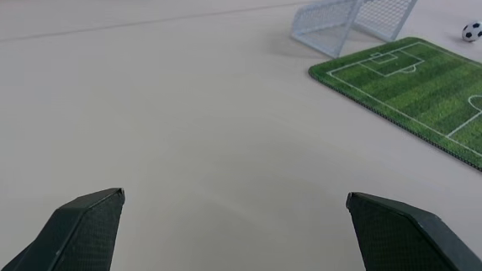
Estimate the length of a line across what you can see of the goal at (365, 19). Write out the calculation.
Actual size ≈ 12.6 cm
Edge pixels: (294, 37), (412, 8)
Size in the image = √((412 − 294)² + (37 − 8)²) = 122 px
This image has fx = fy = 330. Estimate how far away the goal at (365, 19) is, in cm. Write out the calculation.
Distance = focal length × actual size / size in the image = 330 × 12.6 / 122 = 34.1 cm
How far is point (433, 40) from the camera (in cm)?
37.6
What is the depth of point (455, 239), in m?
0.066
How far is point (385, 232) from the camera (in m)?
0.081
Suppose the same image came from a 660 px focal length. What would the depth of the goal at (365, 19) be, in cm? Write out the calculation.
Distance = focal length × actual size / size in the image = 660 × 12.6 / 122 = 68.2 cm
